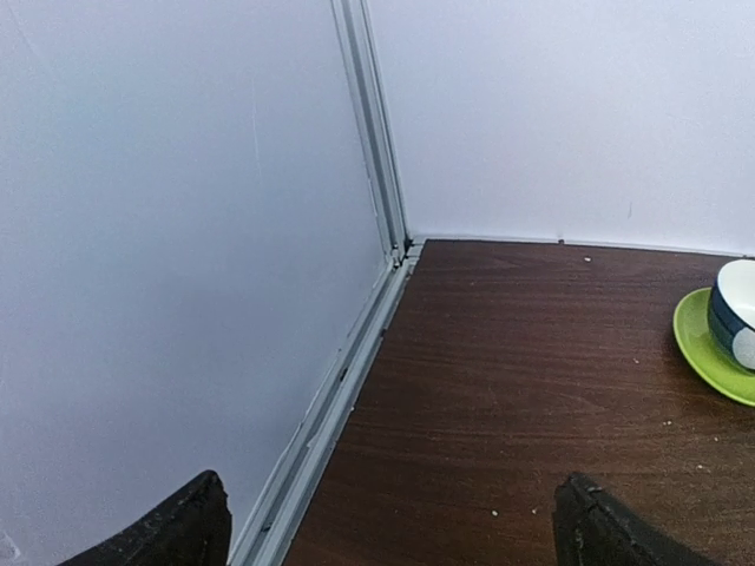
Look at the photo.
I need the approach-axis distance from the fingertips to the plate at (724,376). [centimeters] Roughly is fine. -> 13 cm
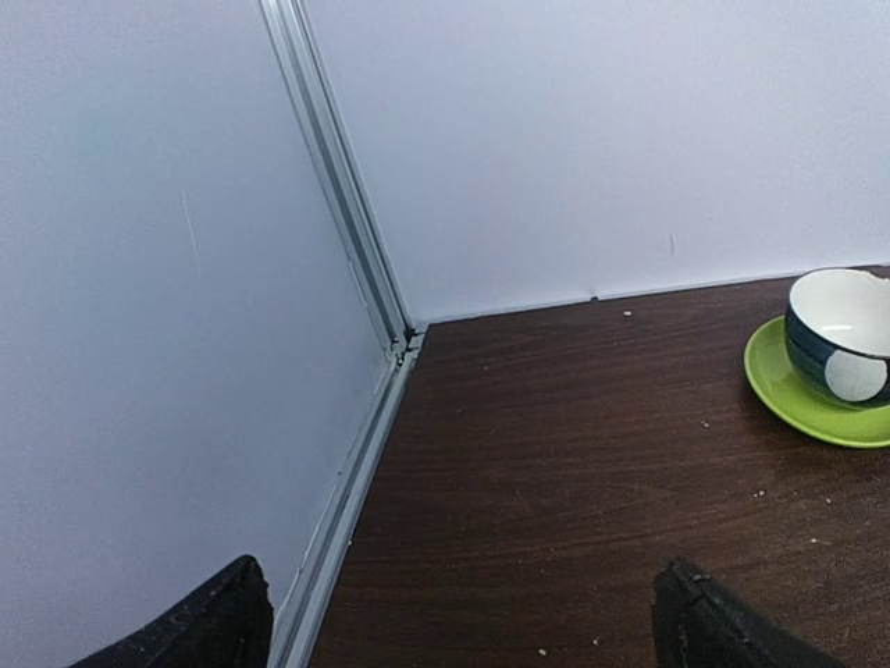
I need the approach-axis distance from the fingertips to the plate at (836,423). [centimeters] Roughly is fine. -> 13 cm
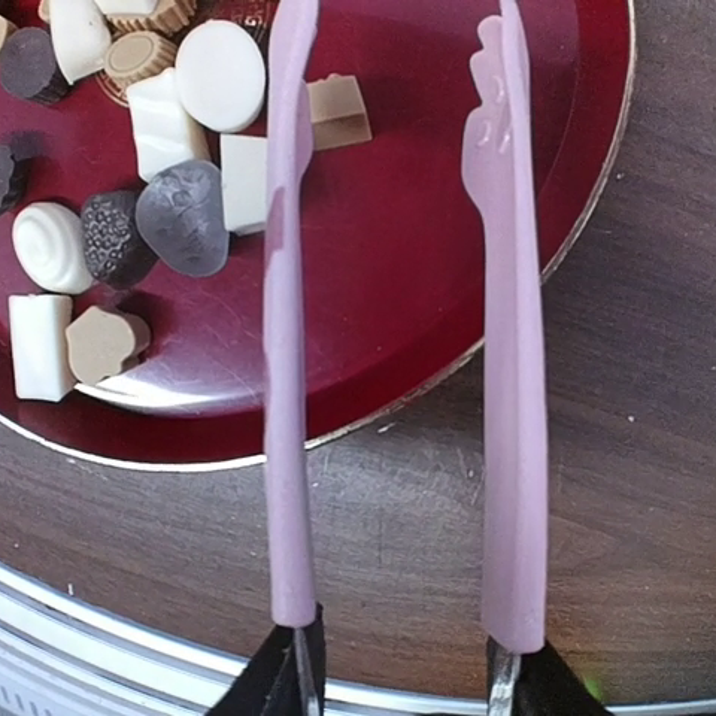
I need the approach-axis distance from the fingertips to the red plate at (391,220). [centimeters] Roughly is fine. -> 10 cm
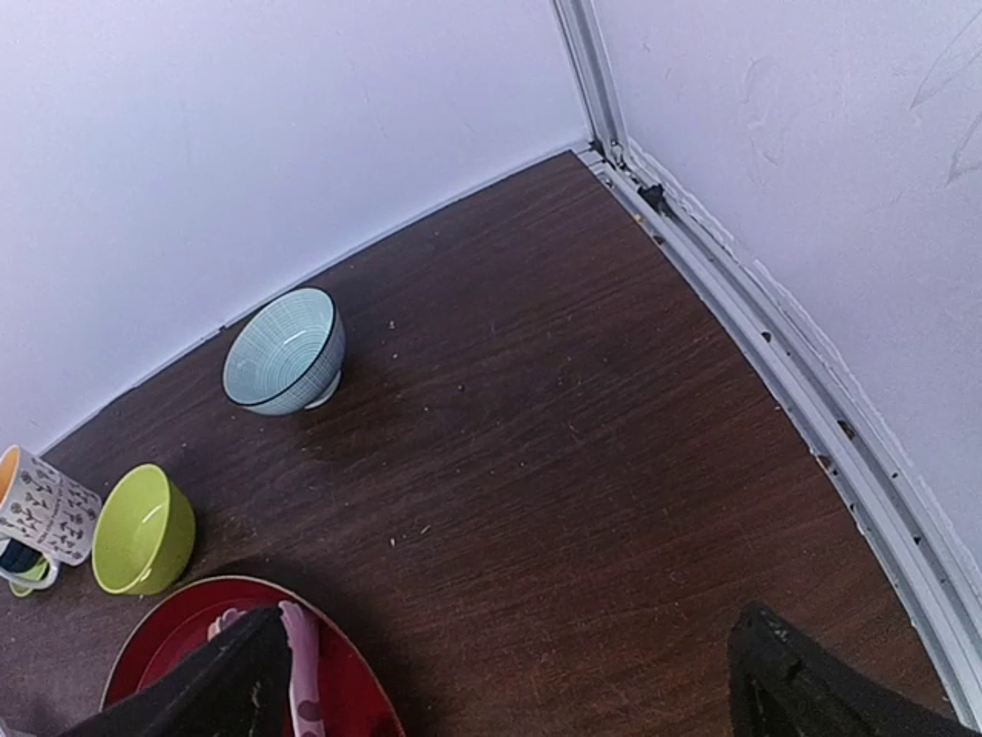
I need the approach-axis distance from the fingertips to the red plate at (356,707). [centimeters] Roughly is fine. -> 9 cm
